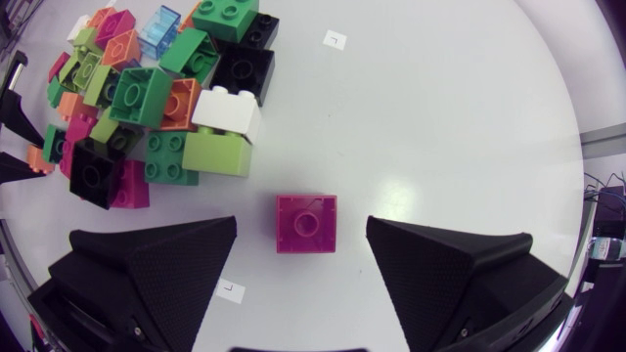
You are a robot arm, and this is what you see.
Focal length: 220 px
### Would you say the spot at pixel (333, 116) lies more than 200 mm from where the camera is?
no

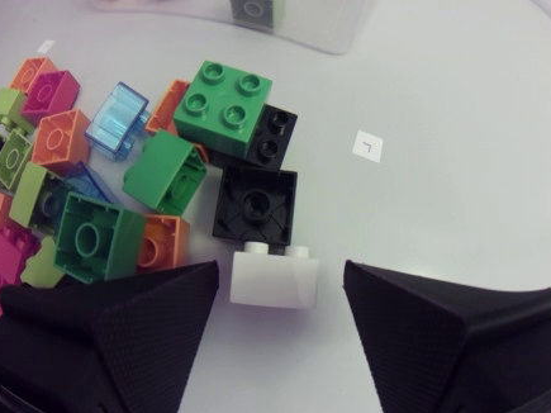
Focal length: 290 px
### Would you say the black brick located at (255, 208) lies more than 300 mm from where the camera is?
no

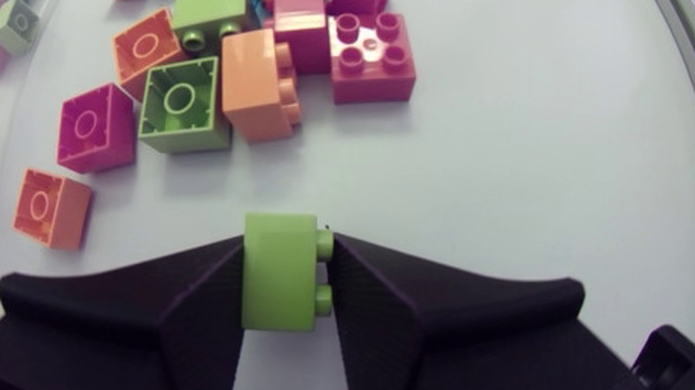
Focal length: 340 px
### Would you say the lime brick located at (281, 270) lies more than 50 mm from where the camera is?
yes

